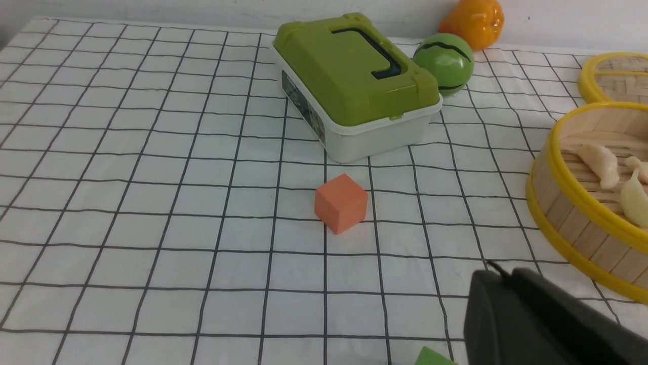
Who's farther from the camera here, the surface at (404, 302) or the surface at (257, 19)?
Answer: the surface at (257, 19)
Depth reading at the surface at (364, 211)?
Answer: ~43.4 centimeters
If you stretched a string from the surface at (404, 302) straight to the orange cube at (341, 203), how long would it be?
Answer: ~10.1 centimeters
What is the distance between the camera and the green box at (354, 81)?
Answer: ~44.7 centimeters
